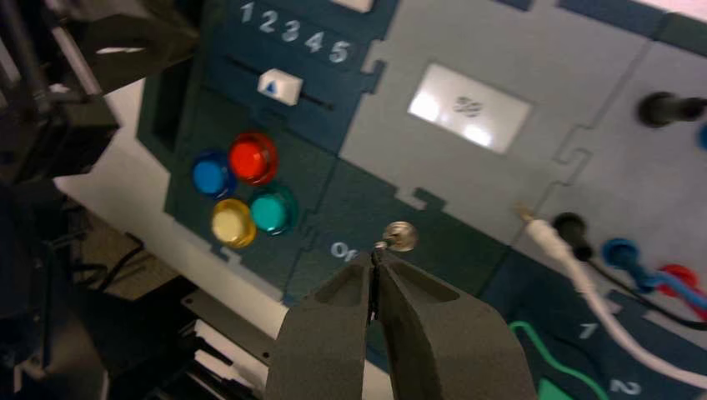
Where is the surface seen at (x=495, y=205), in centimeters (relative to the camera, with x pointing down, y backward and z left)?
(0.4, -17.1, -7.0)

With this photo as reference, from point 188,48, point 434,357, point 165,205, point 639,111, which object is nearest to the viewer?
point 434,357

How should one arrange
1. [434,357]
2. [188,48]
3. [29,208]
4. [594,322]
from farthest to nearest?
[29,208] > [188,48] > [594,322] > [434,357]

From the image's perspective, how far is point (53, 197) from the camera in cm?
28.8

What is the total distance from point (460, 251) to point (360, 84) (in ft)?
0.33

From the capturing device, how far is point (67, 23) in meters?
0.14

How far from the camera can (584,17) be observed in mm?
143

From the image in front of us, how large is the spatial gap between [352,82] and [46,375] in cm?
41.2

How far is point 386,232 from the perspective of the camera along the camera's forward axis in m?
0.19

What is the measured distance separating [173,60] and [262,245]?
4.82 inches

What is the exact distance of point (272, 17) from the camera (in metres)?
0.19

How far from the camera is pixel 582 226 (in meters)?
0.16

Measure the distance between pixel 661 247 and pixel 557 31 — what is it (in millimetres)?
102

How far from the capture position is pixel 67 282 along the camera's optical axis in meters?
0.31

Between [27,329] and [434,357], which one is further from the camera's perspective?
[27,329]

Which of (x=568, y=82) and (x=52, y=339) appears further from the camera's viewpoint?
(x=52, y=339)

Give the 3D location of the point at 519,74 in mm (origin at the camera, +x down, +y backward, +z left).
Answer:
(-54, -156, -74)

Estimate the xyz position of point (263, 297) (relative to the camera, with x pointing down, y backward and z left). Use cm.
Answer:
(9.6, -34.1, 8.5)

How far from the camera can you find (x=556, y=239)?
142 millimetres

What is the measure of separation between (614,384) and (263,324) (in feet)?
0.93

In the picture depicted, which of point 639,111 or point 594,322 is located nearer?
point 639,111

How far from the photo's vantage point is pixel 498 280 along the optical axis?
17.9 centimetres

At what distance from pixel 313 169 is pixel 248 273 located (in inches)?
3.50
